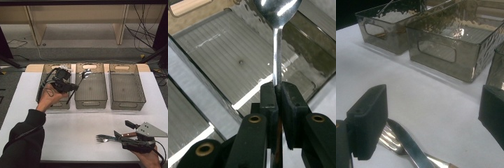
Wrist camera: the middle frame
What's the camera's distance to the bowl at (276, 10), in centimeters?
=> roughly 8.8 cm
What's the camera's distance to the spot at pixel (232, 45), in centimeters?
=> roughly 30.0 cm
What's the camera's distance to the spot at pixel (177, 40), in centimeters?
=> roughly 29.7 cm
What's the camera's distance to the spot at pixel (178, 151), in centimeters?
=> roughly 21.5 cm
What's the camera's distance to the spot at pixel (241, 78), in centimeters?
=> roughly 27.1 cm
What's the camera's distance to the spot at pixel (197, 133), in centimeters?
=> roughly 22.6 cm
